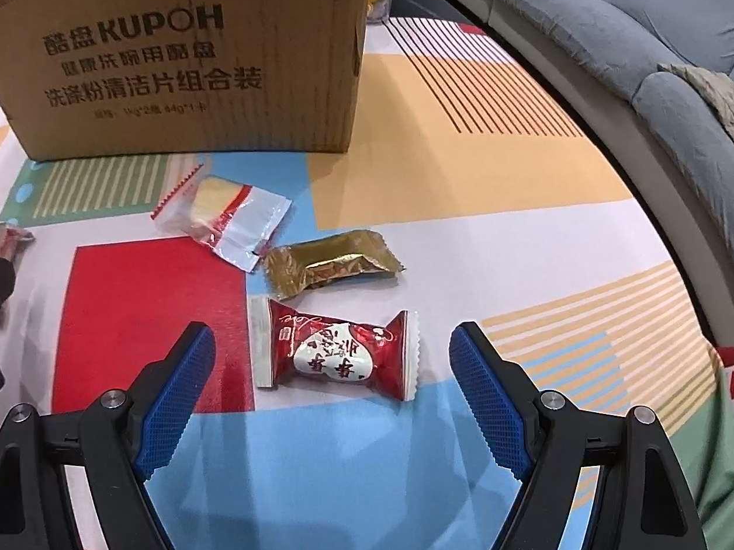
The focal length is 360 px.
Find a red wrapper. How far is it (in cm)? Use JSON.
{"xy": [290, 343], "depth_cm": 12.2}
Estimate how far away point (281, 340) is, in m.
0.12
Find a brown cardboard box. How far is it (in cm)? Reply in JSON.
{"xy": [196, 16], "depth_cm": 13.1}
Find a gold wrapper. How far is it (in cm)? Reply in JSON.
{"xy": [299, 267], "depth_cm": 15.0}
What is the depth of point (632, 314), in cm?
14.9
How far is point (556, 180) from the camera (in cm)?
21.1
